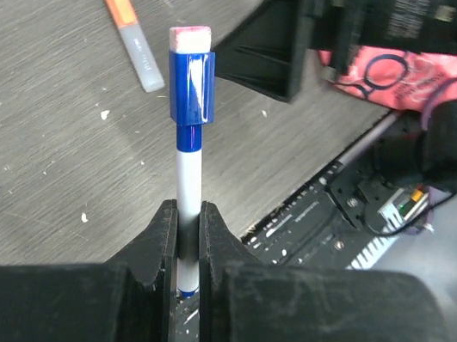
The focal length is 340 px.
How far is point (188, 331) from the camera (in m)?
0.341
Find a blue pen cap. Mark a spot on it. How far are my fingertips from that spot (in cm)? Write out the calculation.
Where the fingertips would meet: at (185, 209), depth ≈ 14.9 cm
Blue pen cap: at (191, 70), depth ≈ 10.1 cm
Forward = object depth - fingertip depth = 10.1 - 14.9 = -4.8 cm
Right of the fingertips ≈ 0.3 cm
Down from the fingertips ≈ -4.7 cm
Total distance = √(forward² + right² + down²) = √((-4.8)² + 0.3² + (-4.7)²) = 6.7 cm
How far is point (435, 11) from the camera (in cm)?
18.5
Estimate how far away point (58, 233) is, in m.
0.319
